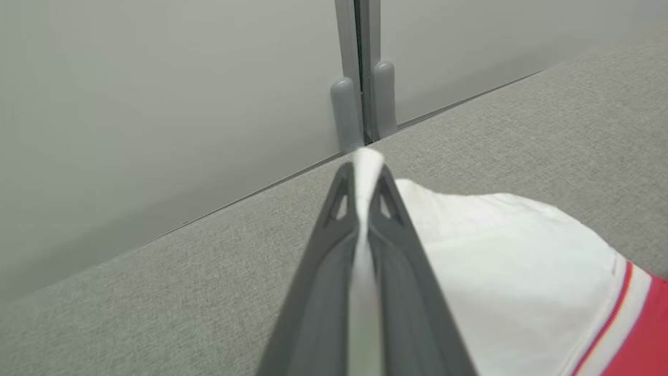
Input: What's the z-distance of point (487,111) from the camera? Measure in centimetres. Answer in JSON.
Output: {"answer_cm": 30.3}
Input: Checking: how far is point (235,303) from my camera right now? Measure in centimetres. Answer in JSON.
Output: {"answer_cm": 22.9}
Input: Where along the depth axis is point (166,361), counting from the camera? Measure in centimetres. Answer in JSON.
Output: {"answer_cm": 21.5}
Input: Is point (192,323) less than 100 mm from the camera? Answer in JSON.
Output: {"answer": false}
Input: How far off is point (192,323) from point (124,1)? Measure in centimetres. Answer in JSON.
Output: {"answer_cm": 33.1}
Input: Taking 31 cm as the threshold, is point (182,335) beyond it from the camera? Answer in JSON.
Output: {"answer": false}
